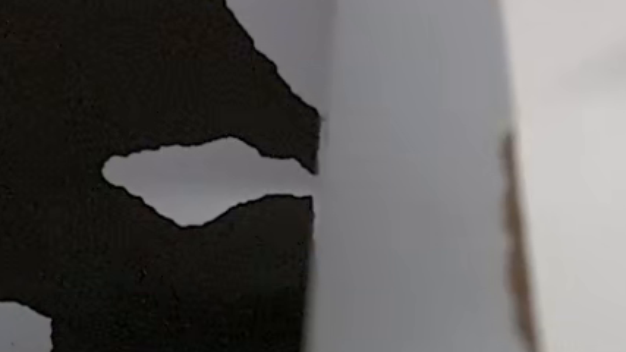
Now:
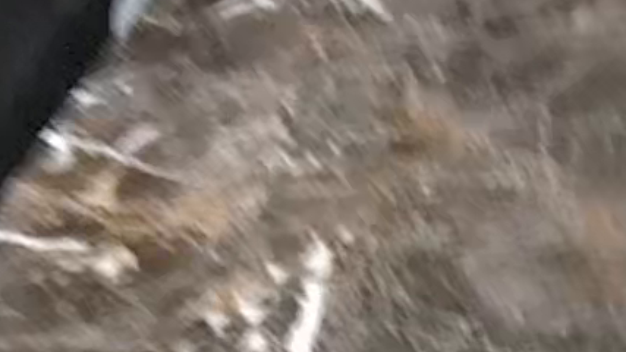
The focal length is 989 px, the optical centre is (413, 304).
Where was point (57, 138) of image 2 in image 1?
out of view
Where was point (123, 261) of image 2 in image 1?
out of view
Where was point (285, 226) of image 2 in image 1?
out of view
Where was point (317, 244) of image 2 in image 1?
out of view
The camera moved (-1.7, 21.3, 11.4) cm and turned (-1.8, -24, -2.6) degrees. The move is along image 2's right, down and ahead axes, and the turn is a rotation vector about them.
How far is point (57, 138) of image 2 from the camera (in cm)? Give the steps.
Match in image 1: out of view, so can't triangulate
Estimated depth: about 34.8 cm
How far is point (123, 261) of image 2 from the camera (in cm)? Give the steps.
Match in image 1: out of view, so can't triangulate
Estimated depth: about 29.5 cm
